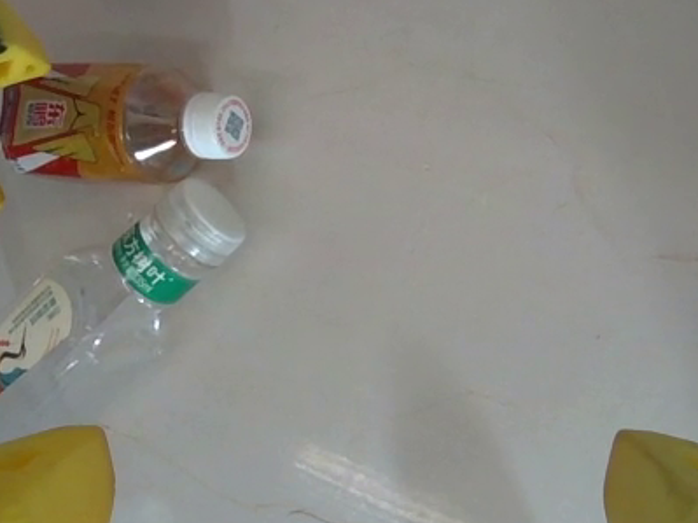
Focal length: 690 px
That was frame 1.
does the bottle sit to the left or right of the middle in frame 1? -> left
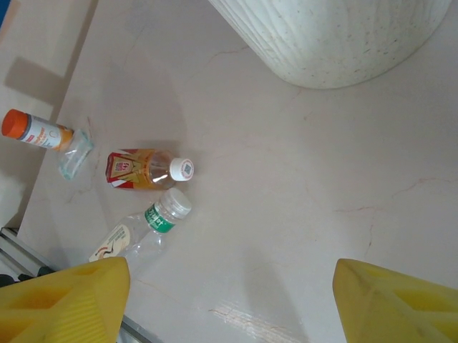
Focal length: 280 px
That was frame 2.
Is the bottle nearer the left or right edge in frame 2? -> left
